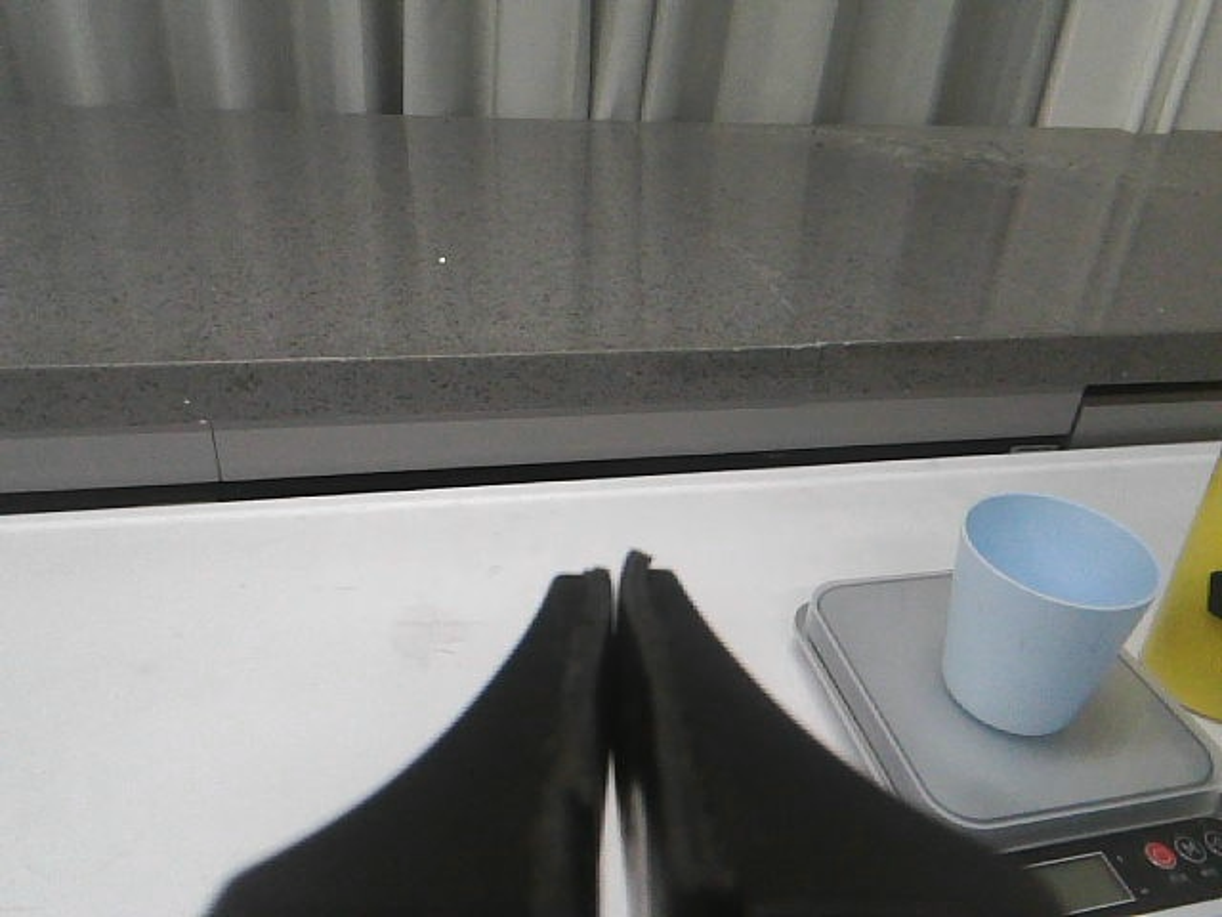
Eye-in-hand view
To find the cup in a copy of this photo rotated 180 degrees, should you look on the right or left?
Left
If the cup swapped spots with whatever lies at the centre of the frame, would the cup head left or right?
Left
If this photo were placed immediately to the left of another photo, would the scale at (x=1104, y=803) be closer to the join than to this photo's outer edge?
Yes
